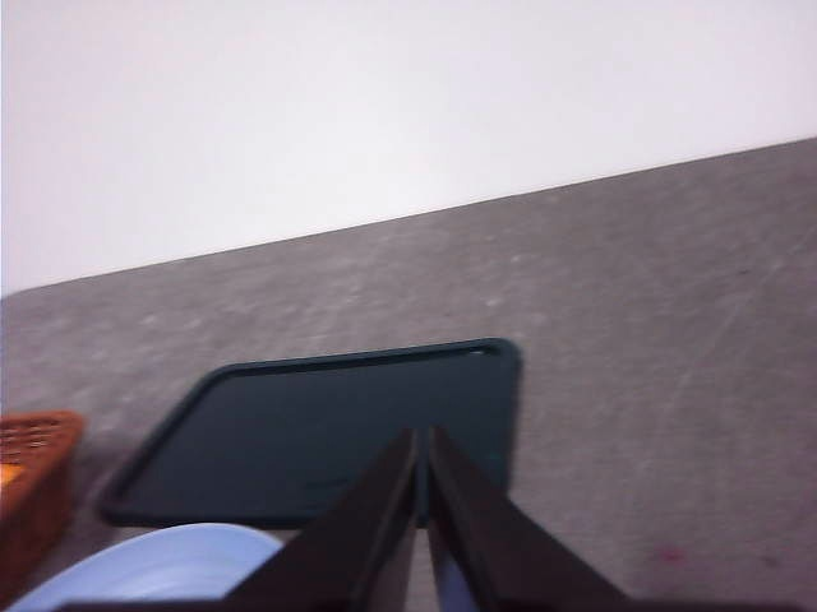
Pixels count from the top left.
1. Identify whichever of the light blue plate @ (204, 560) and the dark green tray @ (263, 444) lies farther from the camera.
the dark green tray
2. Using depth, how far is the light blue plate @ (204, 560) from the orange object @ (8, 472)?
15.8 cm
